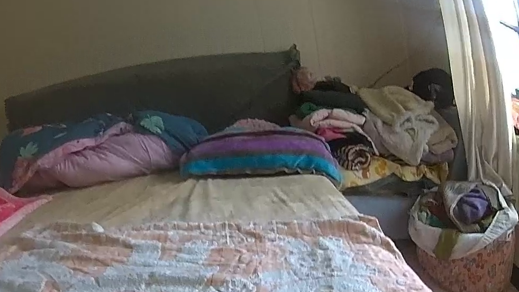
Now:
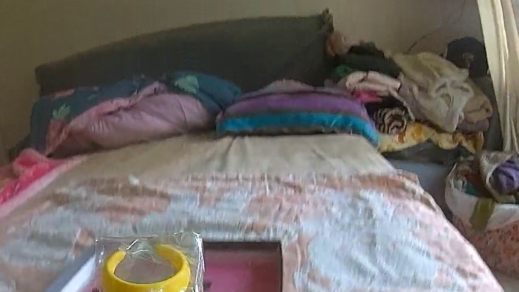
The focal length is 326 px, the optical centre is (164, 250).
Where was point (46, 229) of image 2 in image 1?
[12, 277]
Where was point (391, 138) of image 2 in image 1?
[354, 174]
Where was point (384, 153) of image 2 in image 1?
[347, 189]
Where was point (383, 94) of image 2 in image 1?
[348, 130]
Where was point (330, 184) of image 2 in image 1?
[290, 232]
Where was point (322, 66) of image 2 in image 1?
[288, 103]
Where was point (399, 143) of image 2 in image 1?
[363, 179]
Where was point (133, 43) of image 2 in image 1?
[101, 79]
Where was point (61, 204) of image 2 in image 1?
[26, 250]
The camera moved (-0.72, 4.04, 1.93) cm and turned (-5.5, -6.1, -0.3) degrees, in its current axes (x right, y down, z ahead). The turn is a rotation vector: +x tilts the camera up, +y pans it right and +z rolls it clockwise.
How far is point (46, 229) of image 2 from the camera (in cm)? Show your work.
In image 1: (12, 277)
Lens distortion: too large to triangulate
Depth by eye ~ 70.8 cm
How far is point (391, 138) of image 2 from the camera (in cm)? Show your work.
In image 1: (354, 174)
Lens distortion: too large to triangulate
Depth by eye ~ 118.1 cm
